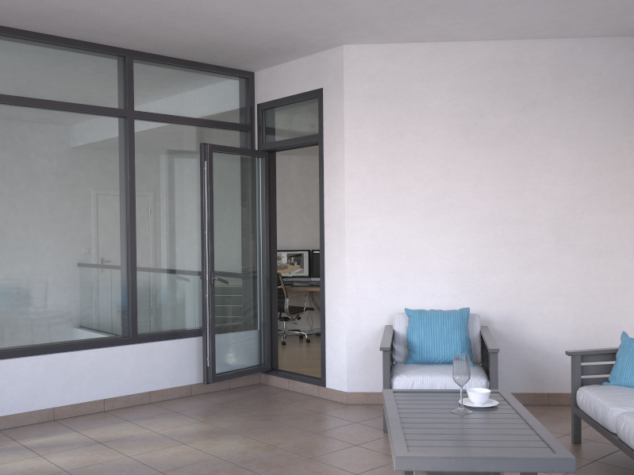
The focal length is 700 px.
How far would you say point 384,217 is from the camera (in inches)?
223

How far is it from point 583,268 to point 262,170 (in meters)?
2.86

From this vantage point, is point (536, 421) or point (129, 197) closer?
point (536, 421)

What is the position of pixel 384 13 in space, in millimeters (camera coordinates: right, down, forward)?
(467, -1551, 4920)

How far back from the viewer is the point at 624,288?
556 cm

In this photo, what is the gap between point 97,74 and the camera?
5.57m

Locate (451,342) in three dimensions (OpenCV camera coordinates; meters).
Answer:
(0.98, 0.77, 5.13)

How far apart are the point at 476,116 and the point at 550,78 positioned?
0.64 metres

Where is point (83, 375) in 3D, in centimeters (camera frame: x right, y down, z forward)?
(-180, 107, 539)

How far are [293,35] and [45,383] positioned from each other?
3220 millimetres

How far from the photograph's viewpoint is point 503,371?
5.61 m

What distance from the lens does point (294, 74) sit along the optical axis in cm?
614

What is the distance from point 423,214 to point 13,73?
327 centimetres

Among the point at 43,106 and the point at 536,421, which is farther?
the point at 43,106

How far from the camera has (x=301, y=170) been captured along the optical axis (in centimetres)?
1056

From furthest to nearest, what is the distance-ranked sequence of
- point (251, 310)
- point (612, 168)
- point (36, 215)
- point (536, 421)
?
point (251, 310) > point (612, 168) > point (36, 215) > point (536, 421)

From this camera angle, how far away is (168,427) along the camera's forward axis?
16.4ft

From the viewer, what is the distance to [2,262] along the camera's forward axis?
5.06 m

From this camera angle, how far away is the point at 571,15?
197 inches

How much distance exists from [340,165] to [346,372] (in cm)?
168

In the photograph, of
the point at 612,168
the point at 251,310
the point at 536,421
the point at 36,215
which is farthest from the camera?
the point at 251,310

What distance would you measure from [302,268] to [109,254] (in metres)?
5.03

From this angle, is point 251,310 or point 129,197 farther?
point 251,310
